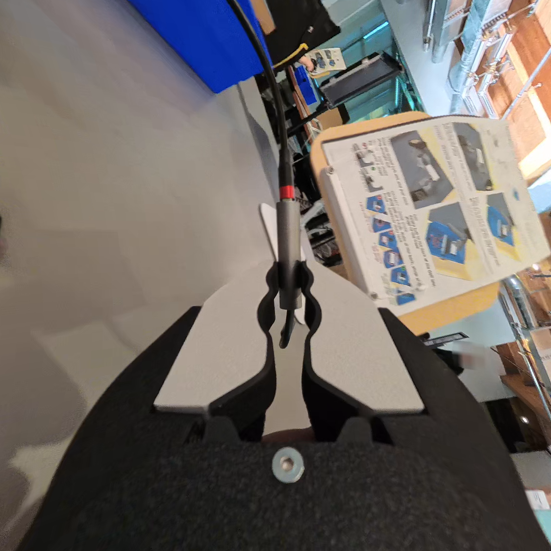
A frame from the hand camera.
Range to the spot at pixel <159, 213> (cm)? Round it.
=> Approximately 24cm
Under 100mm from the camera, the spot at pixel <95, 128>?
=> No
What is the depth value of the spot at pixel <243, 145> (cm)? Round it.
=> Approximately 50cm
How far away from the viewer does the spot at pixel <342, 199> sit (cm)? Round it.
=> Approximately 37cm
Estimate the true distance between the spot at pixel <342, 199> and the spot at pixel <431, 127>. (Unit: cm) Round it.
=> Approximately 21cm
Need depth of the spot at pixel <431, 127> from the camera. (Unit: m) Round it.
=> Approximately 0.42m
